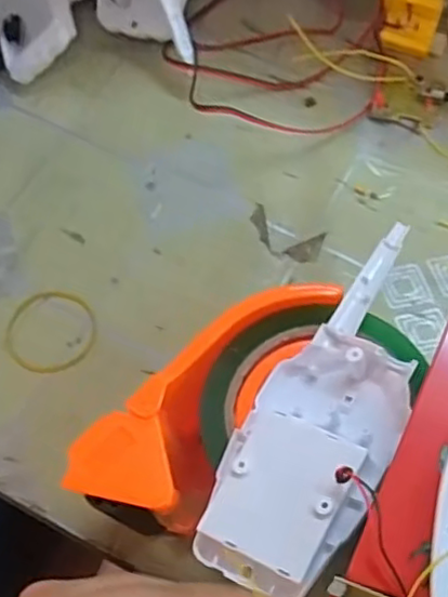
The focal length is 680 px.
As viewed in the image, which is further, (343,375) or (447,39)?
(447,39)

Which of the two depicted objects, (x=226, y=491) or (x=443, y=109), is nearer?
(x=226, y=491)

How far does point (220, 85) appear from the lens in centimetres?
44.6

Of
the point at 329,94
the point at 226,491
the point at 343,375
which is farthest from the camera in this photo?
the point at 329,94

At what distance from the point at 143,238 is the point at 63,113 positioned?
0.101m

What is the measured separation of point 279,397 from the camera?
28.9 centimetres

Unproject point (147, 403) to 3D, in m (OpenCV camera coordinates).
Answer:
(-0.031, 0.044, 0.281)

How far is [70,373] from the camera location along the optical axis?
0.376m

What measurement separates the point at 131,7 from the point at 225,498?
33.3cm

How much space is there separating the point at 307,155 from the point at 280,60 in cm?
6.9

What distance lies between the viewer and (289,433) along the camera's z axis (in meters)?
0.260

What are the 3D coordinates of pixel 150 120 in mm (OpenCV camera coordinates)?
(-41, -101, 447)

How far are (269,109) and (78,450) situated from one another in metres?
0.249

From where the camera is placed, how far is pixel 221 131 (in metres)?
0.438

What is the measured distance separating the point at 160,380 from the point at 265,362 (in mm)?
47

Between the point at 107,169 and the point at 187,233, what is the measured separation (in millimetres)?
63

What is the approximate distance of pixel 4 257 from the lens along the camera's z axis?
0.417 meters

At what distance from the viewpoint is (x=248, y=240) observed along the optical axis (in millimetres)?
400

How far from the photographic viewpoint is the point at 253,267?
0.392 metres

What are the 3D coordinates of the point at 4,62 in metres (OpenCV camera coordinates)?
(-0.128, -0.135, 0.470)

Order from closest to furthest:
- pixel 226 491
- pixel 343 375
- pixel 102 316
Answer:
pixel 226 491, pixel 343 375, pixel 102 316

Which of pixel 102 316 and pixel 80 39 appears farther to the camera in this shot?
pixel 80 39

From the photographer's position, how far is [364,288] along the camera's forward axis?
298mm
